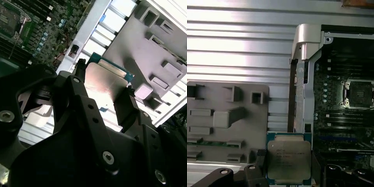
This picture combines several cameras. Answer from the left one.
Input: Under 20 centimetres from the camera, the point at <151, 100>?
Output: Nope.
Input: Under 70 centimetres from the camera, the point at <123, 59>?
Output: Yep.
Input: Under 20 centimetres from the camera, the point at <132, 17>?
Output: Nope.
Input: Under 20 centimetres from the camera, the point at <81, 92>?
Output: Yep.
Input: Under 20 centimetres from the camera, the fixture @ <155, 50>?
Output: Nope.
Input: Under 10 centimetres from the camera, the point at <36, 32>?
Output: Nope.
